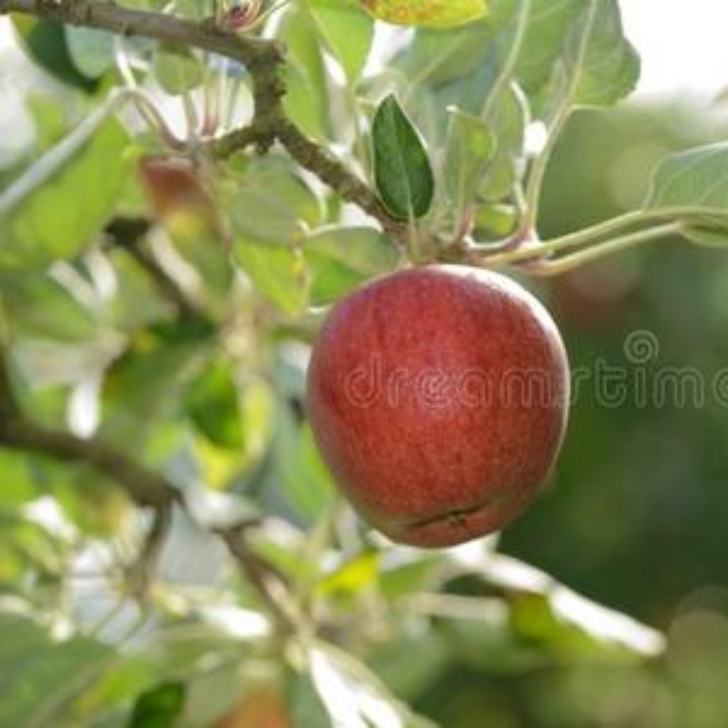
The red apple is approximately 73mm in width.
